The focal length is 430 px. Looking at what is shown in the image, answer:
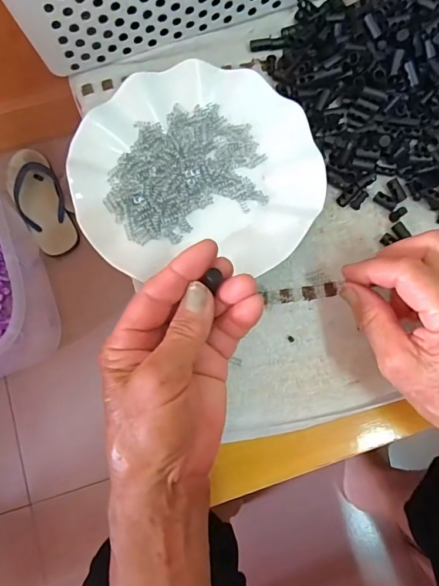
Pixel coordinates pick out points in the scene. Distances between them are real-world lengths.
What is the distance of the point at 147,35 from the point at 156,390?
295mm

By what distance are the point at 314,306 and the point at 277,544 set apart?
0.588 metres

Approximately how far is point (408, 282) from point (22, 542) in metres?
0.857

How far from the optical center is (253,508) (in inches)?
29.01

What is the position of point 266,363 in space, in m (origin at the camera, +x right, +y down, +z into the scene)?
(0.034, 0.051, 0.313)

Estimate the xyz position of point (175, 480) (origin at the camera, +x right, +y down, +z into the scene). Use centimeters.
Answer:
(-2.4, 9.9, 22.9)

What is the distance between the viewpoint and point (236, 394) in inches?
12.04

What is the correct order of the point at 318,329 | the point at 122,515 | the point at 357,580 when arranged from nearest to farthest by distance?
1. the point at 122,515
2. the point at 318,329
3. the point at 357,580

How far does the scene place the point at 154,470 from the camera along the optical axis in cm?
22.0

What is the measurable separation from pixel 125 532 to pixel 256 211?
23.2 cm

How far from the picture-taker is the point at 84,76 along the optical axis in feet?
1.231

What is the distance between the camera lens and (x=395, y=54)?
1.085ft

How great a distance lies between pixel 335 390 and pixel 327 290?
0.242ft

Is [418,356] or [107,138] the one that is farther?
[107,138]

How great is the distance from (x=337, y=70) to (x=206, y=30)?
119 millimetres

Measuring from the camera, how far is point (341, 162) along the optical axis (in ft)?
1.117

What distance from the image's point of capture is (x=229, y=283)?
0.799 feet

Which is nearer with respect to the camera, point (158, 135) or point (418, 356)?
point (418, 356)

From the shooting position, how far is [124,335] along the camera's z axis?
24.5 cm

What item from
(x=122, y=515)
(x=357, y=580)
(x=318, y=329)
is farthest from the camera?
(x=357, y=580)

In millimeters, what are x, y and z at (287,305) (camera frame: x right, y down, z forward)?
(51, 9, 324)

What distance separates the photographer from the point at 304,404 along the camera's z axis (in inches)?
12.07

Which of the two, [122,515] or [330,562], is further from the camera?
[330,562]
